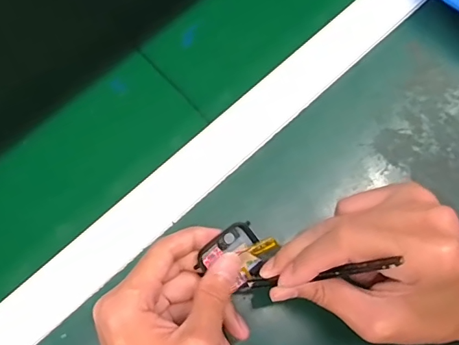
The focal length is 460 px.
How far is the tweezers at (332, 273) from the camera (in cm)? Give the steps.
Opposite edges: (243, 285), (402, 262)
Real size parallel to the image plane ≈ 9.4 cm
Apparent size = √((402 - 243)² + (285 - 262)²) = 161 px
Depth = focal length × real size / apparent size = 460 × 9.4 / 161 = 26.9 cm
